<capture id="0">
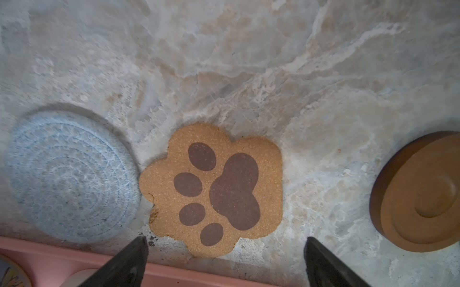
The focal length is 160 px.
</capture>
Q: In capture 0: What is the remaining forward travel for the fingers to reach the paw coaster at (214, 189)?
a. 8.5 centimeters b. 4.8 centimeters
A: b
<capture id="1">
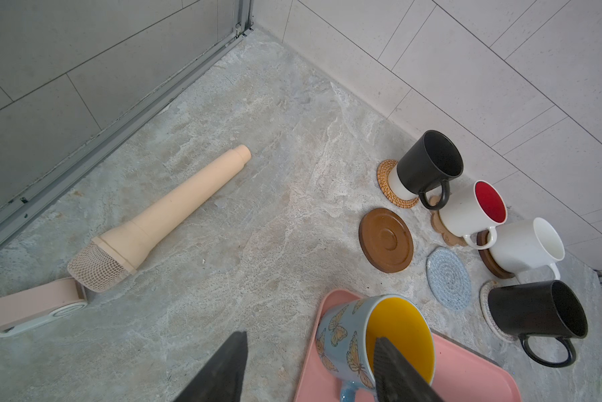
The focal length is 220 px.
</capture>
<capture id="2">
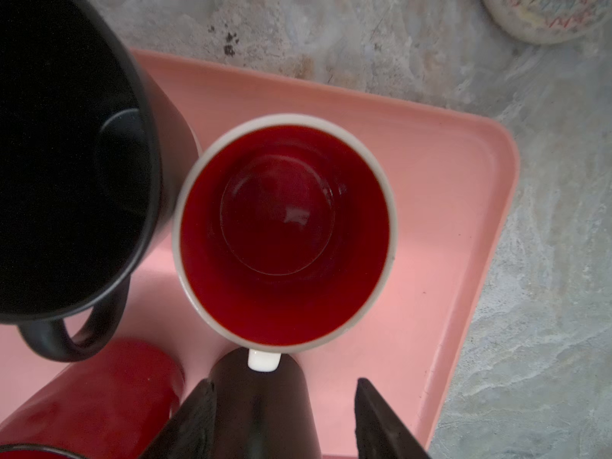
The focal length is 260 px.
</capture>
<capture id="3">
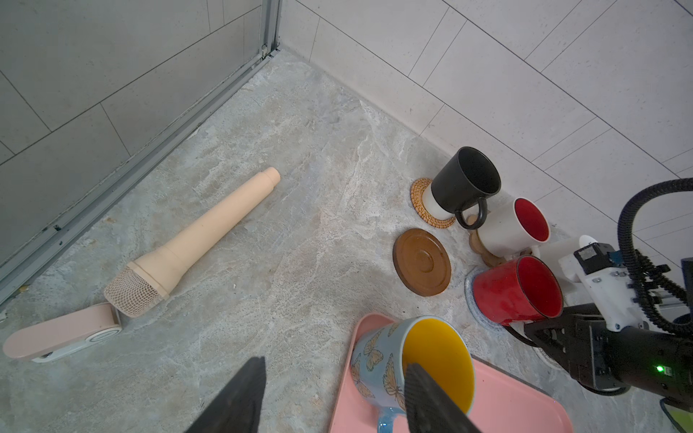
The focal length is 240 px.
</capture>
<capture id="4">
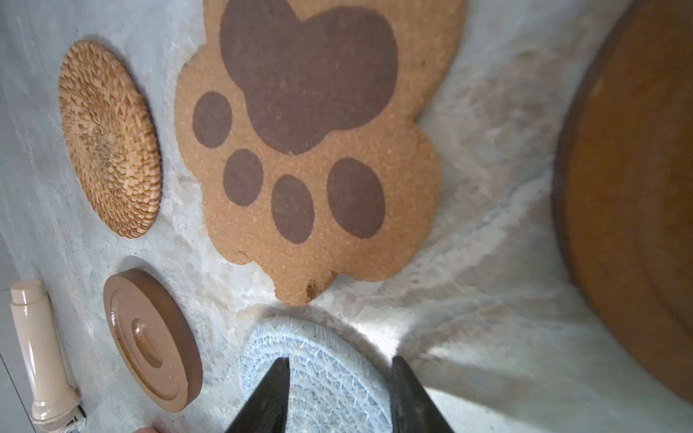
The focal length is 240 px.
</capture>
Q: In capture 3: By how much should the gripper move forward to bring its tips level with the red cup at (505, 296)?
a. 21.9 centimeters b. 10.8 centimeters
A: a
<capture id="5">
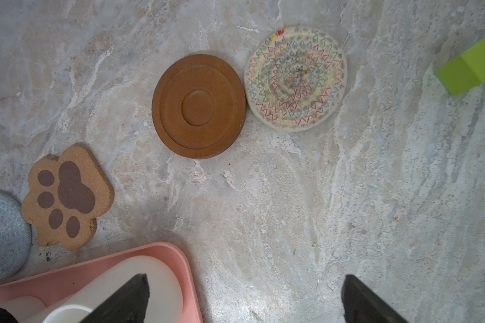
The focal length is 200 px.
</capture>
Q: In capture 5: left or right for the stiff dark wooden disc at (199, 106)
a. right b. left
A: b
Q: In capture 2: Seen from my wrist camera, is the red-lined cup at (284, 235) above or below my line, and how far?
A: 1.9 centimeters up.
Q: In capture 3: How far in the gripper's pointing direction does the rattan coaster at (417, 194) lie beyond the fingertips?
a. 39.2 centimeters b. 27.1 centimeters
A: a
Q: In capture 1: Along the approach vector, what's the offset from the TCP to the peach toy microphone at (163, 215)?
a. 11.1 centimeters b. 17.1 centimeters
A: b
